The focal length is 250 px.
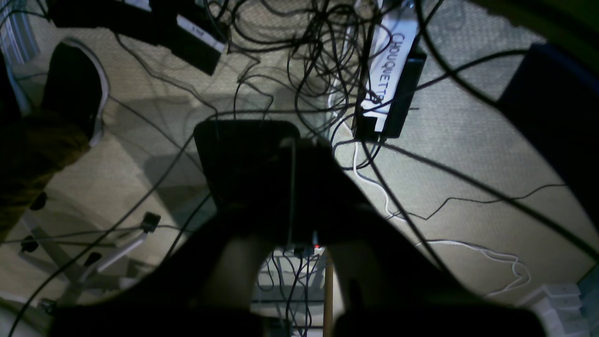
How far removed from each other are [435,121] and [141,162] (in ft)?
2.88

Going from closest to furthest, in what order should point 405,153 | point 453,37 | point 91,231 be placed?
point 453,37 → point 405,153 → point 91,231

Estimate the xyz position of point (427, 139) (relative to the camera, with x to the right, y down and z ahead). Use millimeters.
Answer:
(353, -92, 732)

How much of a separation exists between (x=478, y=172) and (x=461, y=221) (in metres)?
0.24

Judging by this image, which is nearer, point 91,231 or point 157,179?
point 157,179

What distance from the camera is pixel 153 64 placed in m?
0.59

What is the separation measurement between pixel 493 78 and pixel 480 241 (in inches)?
27.74

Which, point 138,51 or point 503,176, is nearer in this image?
point 138,51

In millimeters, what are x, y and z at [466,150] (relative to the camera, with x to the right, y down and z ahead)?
(478, -59, 746)

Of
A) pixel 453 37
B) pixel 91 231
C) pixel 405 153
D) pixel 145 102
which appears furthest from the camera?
pixel 91 231

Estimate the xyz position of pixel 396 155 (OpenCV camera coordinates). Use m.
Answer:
(0.281, -0.048, 0.776)

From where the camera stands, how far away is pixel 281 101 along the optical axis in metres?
0.64

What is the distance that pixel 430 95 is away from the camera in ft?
2.12

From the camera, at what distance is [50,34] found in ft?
1.82

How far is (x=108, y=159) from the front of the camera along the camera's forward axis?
794 millimetres

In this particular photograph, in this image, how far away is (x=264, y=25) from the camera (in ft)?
1.74

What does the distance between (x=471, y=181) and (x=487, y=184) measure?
59 mm

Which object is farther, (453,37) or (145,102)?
(145,102)

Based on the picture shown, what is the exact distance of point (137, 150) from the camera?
0.76 meters

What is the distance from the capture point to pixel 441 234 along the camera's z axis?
1010 millimetres

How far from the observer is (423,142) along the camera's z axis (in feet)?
2.44

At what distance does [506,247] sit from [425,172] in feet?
1.86

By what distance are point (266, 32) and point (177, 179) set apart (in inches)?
21.29
